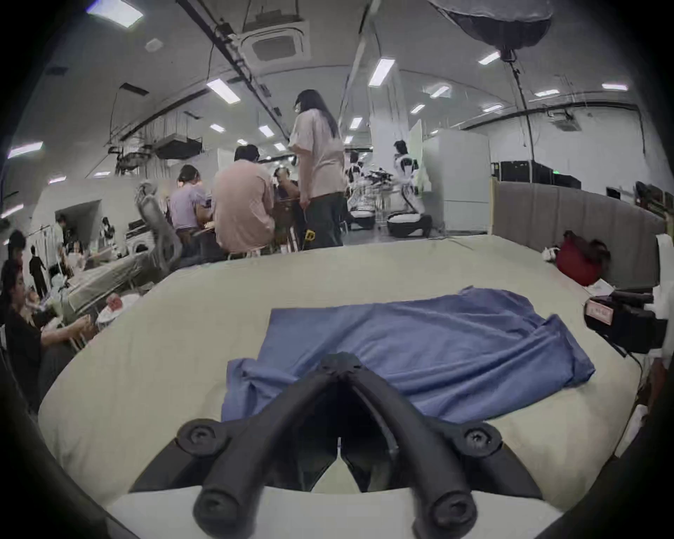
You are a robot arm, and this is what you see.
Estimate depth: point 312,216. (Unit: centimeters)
It's 129 centimeters away.
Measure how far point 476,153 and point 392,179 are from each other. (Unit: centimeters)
They're about 160 centimeters apart.
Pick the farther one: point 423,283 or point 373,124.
point 373,124
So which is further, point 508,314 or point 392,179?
My answer is point 392,179.
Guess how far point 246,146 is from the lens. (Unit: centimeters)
That's 123 centimeters.
